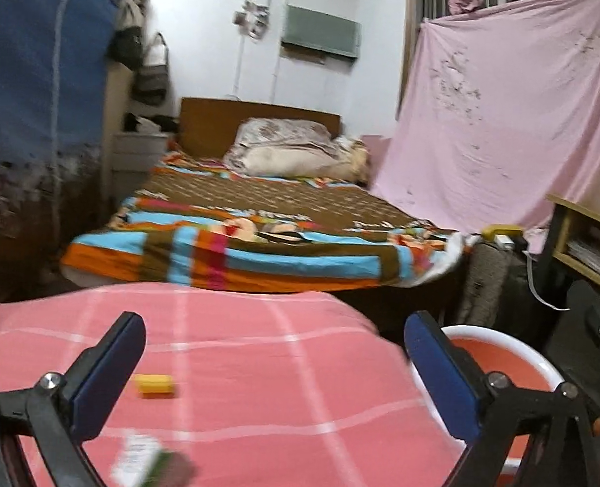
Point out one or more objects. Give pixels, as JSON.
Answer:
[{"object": "striped blanket", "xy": [257, 232]}]

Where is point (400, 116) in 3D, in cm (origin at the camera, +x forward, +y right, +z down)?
(172.7, 65.4, -78.8)

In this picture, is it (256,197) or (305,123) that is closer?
(256,197)

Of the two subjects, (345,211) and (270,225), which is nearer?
(270,225)

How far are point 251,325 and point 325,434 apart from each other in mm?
135

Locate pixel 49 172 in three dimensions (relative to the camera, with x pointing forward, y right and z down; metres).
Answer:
(0.861, -0.973, -0.270)

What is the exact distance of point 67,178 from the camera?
1.031 meters

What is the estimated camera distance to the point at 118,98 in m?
1.690

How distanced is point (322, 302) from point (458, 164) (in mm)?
1295

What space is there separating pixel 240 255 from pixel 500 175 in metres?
1.127

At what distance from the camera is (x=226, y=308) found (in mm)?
313

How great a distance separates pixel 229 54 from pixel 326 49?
0.844 meters

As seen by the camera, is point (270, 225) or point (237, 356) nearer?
point (237, 356)

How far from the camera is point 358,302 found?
77.5 cm

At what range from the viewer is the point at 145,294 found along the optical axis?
313 mm

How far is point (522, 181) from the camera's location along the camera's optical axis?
0.964 m

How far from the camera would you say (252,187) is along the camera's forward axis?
5.272 feet

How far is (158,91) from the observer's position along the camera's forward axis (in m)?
2.033
